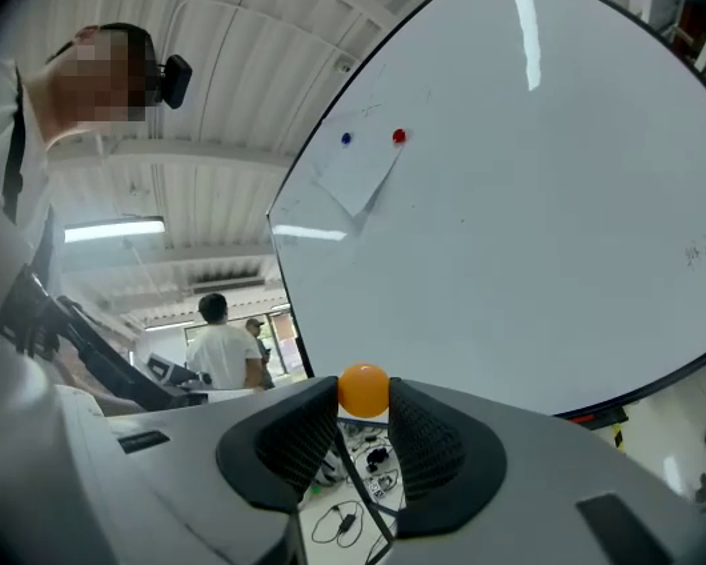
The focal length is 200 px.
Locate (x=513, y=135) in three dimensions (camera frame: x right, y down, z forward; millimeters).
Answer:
(244, -226, 209)

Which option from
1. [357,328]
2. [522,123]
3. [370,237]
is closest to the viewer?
[522,123]

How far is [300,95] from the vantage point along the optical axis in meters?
1.243

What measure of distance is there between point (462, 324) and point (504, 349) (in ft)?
0.266

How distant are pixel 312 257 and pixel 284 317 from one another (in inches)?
176.39

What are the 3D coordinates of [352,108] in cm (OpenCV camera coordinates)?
(-0.8, -46.6, 43.4)

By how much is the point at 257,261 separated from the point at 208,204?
5.650ft

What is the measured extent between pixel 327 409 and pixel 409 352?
34.4 cm

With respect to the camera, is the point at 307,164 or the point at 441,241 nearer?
the point at 441,241

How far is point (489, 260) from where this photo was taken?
273 mm

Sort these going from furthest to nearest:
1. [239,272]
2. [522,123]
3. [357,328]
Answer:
1. [239,272]
2. [357,328]
3. [522,123]

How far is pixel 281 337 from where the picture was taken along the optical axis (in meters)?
4.553

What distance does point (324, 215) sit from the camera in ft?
1.836

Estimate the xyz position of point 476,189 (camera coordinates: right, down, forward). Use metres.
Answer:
(0.197, -0.149, 0.271)

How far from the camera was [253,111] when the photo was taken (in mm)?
1225

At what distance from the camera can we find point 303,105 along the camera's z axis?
53.01 inches

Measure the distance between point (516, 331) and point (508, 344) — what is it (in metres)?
0.026

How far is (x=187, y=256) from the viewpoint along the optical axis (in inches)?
93.07

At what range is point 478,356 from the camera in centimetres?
29.9

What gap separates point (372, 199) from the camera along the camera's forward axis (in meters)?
0.427

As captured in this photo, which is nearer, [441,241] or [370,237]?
[441,241]

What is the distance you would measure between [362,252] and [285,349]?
182.04 inches

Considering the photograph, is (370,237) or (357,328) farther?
(357,328)
